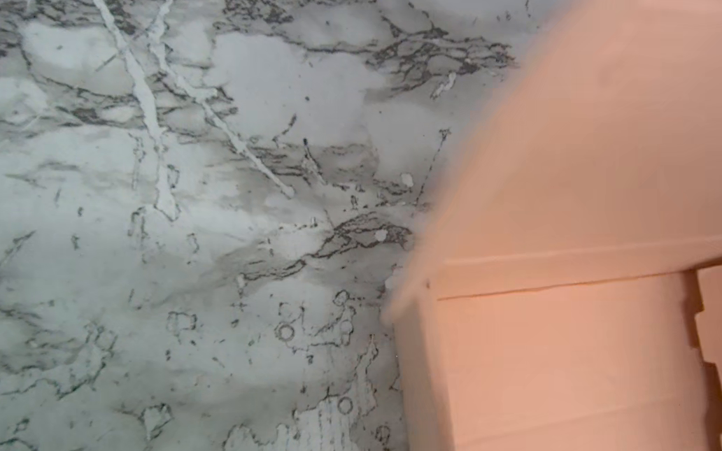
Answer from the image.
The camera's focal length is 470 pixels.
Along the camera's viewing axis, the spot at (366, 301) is 16.4 cm out.
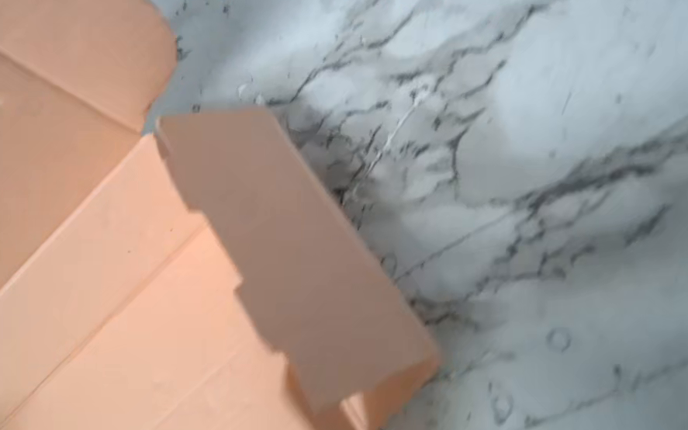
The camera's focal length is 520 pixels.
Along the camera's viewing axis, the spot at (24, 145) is 15.8 cm out.
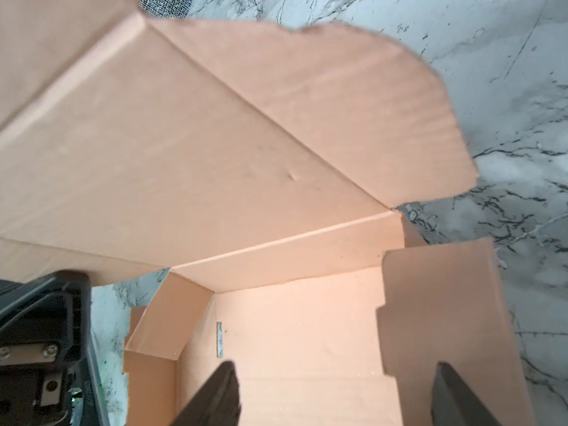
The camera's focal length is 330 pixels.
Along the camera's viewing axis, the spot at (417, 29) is 20.8 cm out.
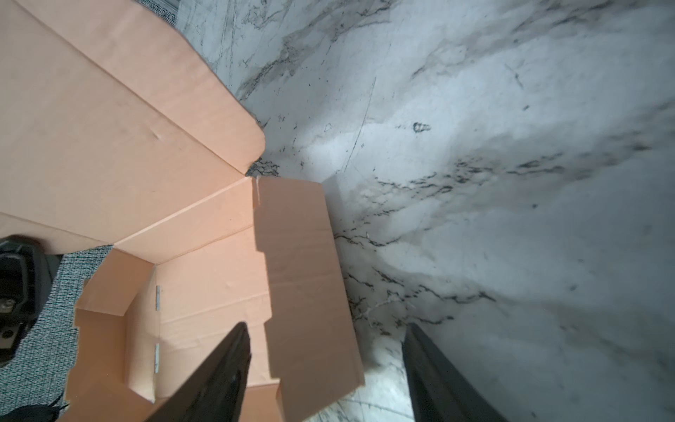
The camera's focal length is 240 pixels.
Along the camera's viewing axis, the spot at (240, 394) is 8.6 cm out.
